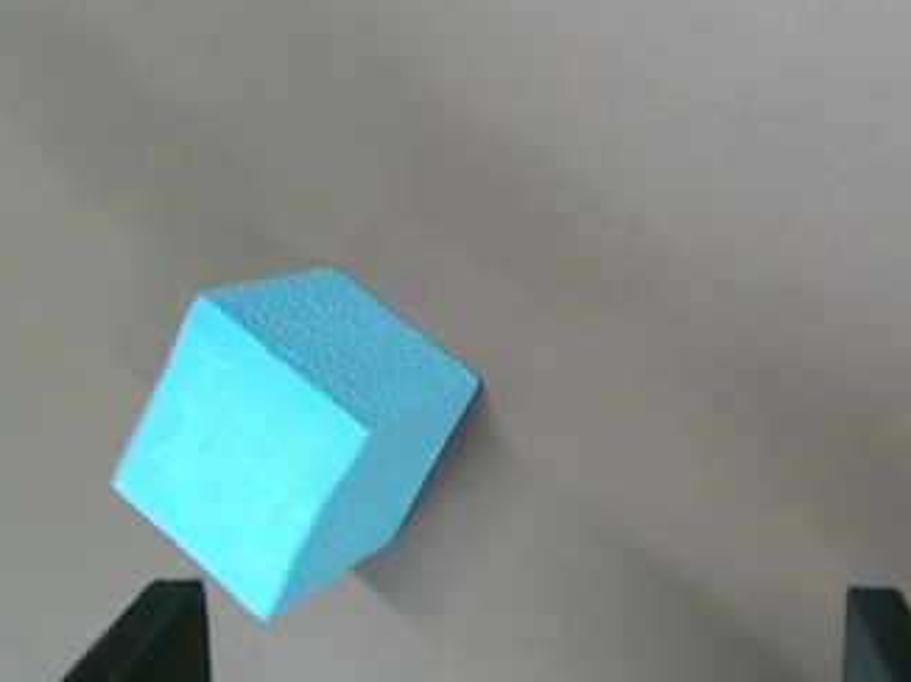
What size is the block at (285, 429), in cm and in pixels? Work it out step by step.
Physical size ~ 8.5 cm
Endpoints: (190, 555), (381, 304)
Size in pixels = sqrt((381 - 190)**2 + (555 - 304)**2) = 315 px
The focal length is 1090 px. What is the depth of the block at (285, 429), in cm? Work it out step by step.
Distance from the camera = focal length * physical size / size in pixels = 1090 * 8.5 / 315 = 29.4 cm
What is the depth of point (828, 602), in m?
0.287
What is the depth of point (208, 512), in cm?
28.1
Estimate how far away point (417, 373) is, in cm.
29.9
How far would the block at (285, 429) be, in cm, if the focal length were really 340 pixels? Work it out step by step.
Distance from the camera = focal length * physical size / size in pixels = 340 * 8.5 / 315 = 9.2 cm
